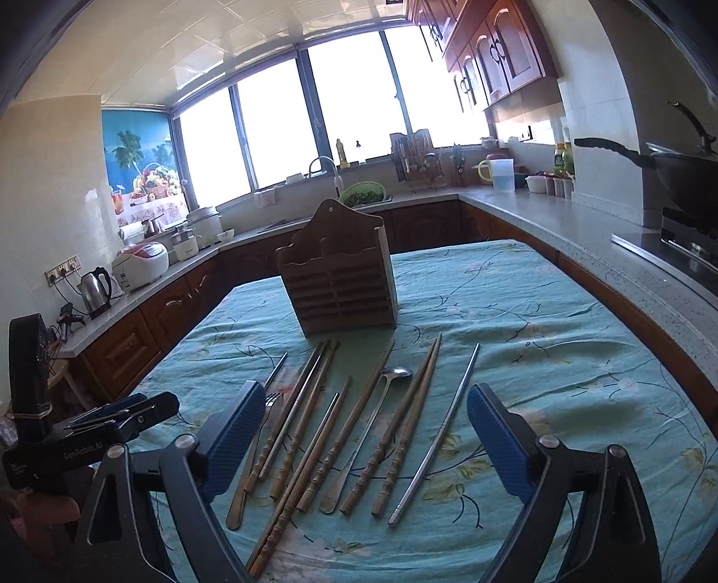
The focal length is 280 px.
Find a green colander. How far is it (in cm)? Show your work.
Position in the image: (363, 193)
Endpoints: (339, 197), (385, 189)
Size in pixels = √((385 − 339)² + (197 − 189)²) = 47 px
True size ≈ 26.7 cm
Distance = focal length × true size ÷ size in pixels = 280 × 26.7 ÷ 47 = 159.1 cm
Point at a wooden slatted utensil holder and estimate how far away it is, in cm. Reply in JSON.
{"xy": [343, 278], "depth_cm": 33.9}
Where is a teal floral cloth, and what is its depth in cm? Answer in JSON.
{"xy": [538, 323], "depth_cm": 28.1}
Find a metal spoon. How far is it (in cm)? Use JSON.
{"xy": [397, 371], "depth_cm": 27.1}
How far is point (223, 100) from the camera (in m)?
1.527
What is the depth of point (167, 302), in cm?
102.3
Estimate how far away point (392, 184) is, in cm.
162.6
